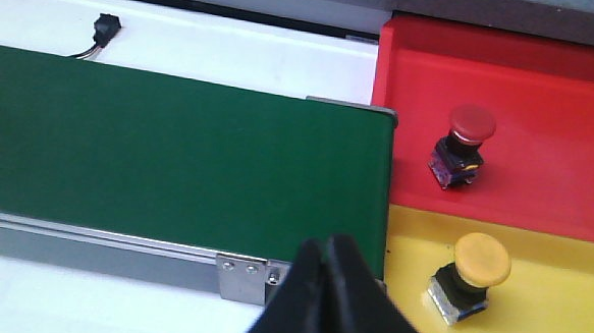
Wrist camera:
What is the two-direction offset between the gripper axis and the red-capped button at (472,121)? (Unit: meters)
Right by 0.117 m, down by 0.060 m.
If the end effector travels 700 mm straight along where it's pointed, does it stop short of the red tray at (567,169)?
Nope.
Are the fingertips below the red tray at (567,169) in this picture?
Yep.
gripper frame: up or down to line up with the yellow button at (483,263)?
Down.
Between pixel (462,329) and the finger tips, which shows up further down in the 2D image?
Pixel (462,329).
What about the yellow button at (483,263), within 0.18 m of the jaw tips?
Nope.
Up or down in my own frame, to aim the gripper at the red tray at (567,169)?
Down.
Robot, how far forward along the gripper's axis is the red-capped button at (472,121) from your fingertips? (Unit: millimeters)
Around 295 mm.
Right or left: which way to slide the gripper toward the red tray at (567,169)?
Right.
